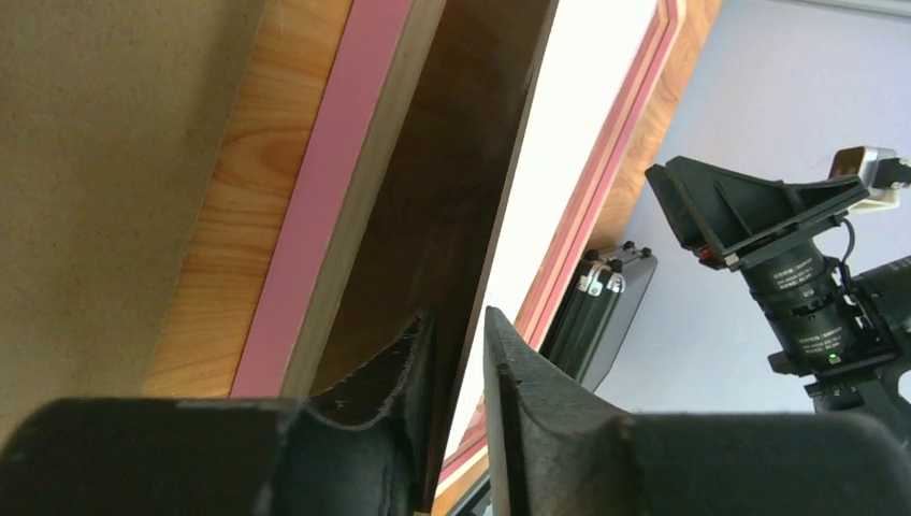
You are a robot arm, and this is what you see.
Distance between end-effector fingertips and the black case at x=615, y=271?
35 cm
